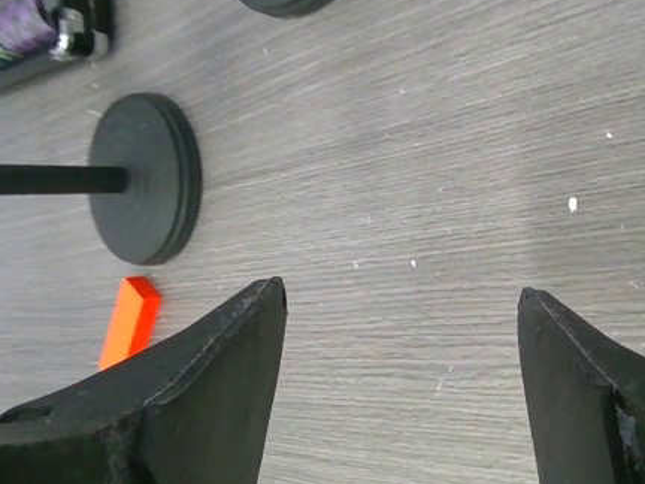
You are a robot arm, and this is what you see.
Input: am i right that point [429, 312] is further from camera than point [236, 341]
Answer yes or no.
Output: yes
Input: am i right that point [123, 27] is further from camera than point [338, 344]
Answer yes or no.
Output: yes
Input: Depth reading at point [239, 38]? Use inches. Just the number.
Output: 14.3
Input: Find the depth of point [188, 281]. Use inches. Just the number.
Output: 16.2
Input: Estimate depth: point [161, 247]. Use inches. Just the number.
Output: 16.0
